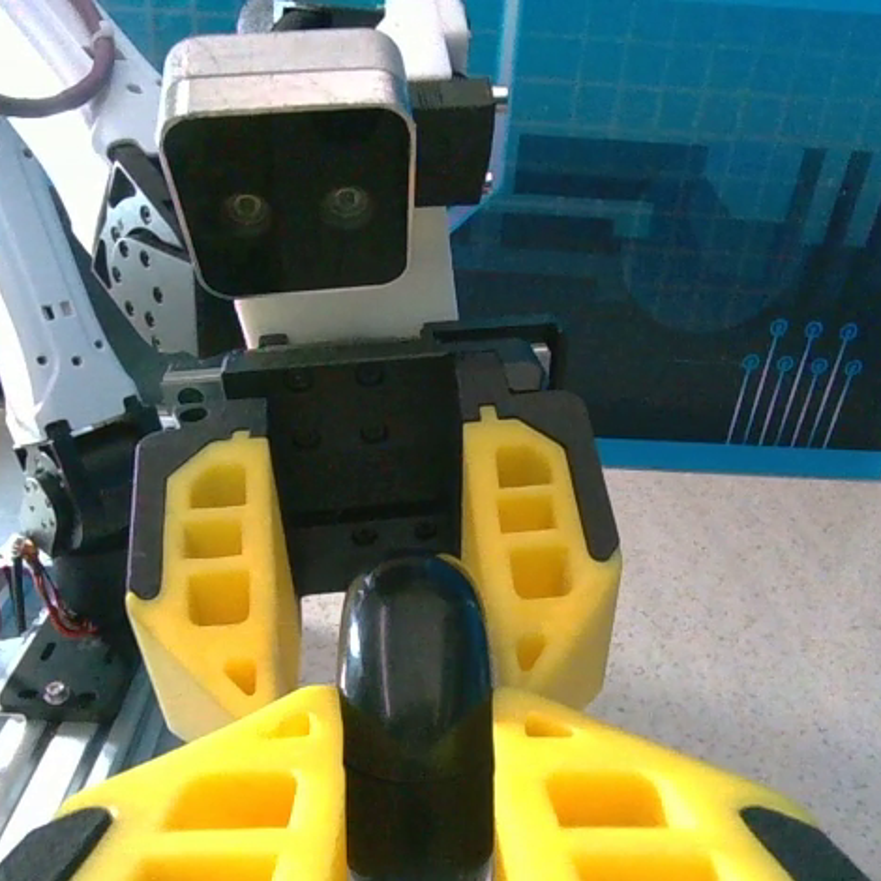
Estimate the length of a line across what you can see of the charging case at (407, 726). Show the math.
True size ≈ 1.7 cm
Edges: (343, 726), (490, 726)
Apparent size = 490 - 343 = 147 px
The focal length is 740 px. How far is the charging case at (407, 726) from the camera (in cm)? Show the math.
Distance from the camera = focal length * true size / apparent size = 740 * 1.7 / 147 = 8.6 cm
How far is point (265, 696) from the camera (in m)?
0.116
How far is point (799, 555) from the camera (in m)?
0.621
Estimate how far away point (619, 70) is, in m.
0.639
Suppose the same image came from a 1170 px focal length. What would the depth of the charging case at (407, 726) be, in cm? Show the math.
Distance from the camera = focal length * true size / apparent size = 1170 * 1.7 / 147 = 13.5 cm
